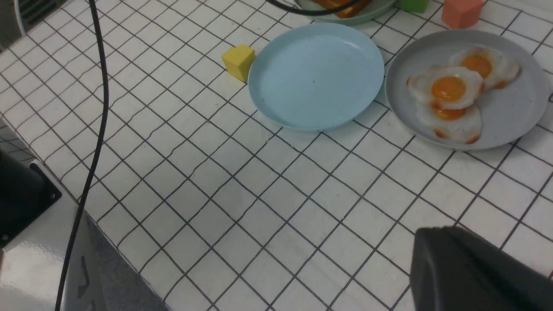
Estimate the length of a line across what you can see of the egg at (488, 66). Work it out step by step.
Real span ≈ 7.1 cm
Edge pixels: (464, 50), (510, 81)
Span in pixels = √((510 - 464)² + (81 - 50)²) = 55 px
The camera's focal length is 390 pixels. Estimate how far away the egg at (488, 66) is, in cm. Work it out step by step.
Depth = focal length × real span / span in pixels = 390 × 7.1 / 55 = 50.3 cm
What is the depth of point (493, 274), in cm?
8.6
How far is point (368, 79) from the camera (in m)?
0.54
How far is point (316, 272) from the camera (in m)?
0.42
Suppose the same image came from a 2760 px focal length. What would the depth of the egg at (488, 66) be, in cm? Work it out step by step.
Depth = focal length × real span / span in pixels = 2760 × 7.1 / 55 = 356.3 cm
